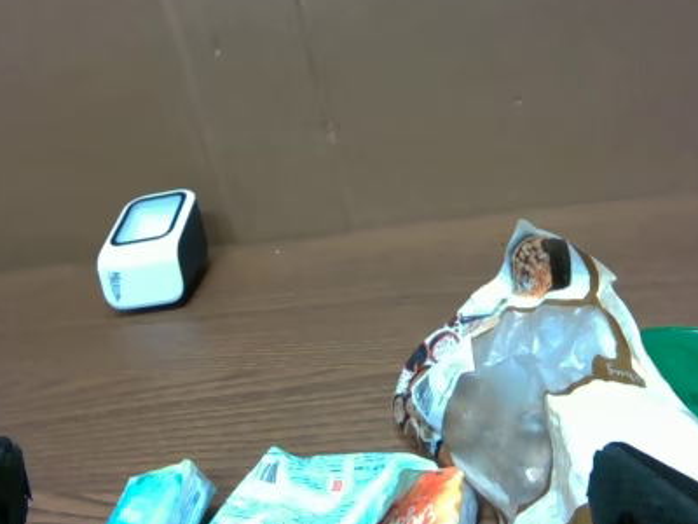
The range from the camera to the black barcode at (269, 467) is 12.5 in.
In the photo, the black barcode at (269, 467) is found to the left of the gripper.
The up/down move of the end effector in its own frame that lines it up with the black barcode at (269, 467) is 6.5 in down.
